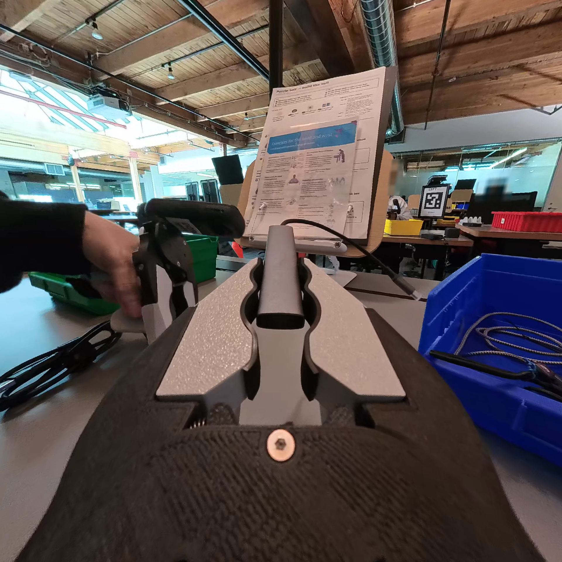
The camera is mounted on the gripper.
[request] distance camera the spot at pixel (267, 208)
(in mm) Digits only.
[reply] 545
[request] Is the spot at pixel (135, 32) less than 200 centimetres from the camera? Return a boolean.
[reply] False
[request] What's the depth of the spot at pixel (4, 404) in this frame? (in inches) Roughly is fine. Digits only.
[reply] 8
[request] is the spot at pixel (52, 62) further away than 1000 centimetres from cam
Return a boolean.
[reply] False
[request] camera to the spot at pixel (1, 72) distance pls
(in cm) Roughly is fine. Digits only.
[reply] 383
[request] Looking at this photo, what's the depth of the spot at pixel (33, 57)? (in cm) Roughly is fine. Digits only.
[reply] 374
